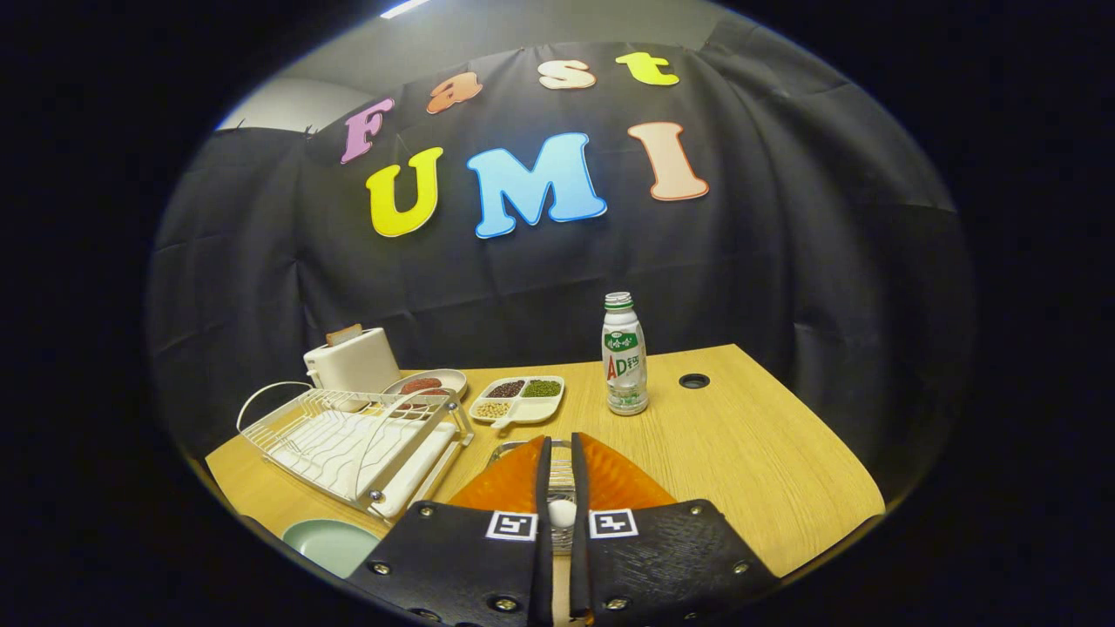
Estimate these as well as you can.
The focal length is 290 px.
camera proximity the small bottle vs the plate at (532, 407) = the small bottle
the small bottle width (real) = 6 centimeters
